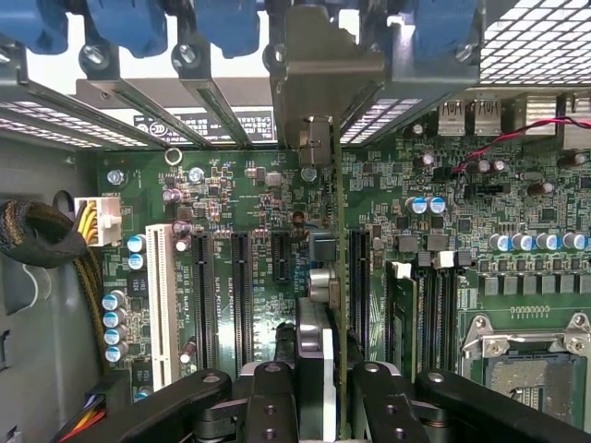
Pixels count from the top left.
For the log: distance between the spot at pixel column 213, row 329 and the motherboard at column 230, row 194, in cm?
7.2 cm
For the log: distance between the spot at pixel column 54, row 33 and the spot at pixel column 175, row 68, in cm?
2.4 cm
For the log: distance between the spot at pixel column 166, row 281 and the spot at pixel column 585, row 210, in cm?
22.5 cm
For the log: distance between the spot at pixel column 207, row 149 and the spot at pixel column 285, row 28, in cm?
11.8 cm
